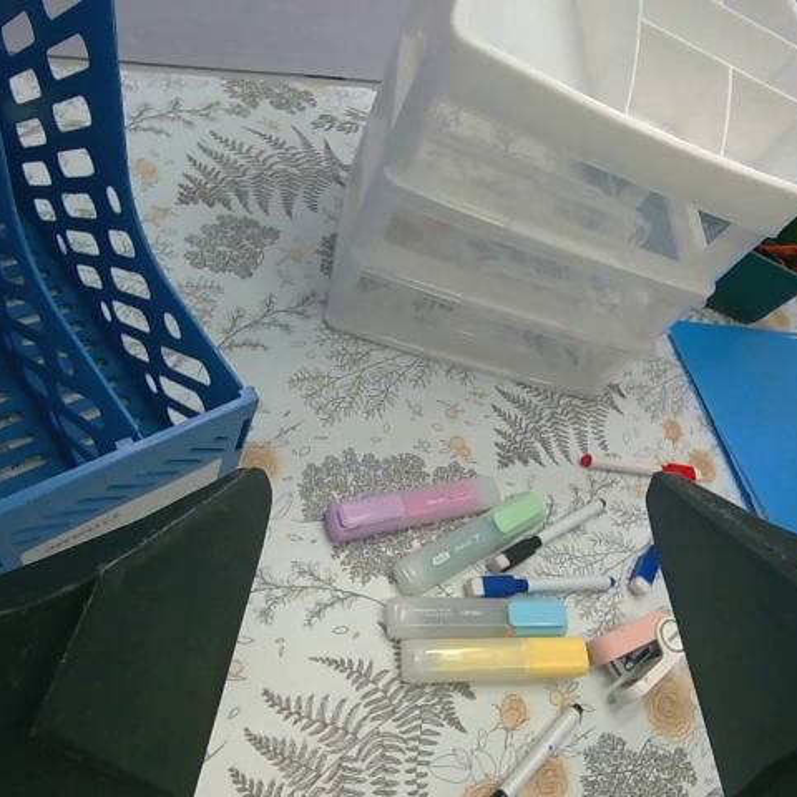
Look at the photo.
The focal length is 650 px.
Would the centre of the photo get closer to the small pink dispenser at (635, 645) if the small pink dispenser at (635, 645) were nudged slightly rightward?
[A] yes
[B] no
Answer:
[B] no
Working leftmost-first in the camera view, which should be grasped before the other, the purple highlighter at (412, 507) or the blue cap at (538, 616)?
[A] the blue cap
[B] the purple highlighter
Answer:
[B] the purple highlighter
Gust hitting the small pink dispenser at (635, 645) on its outward-facing side: would it move right or left in the photo?
[A] left
[B] right
Answer:
[A] left
Pulling the blue pen at (547, 585) toward the side edge of the photo it's farthest from: left or right?
[A] left
[B] right
Answer:
[A] left
Sorting detections by x descending, would the blue pen at (547, 585) come after or before an object sitting exactly at the image centre?
[A] before
[B] after
Answer:
[A] before
If the two objects switched spots, which would shift right in the camera's view, the purple highlighter at (412, 507) or the blue cap at (538, 616)?
[A] the blue cap
[B] the purple highlighter
Answer:
[B] the purple highlighter
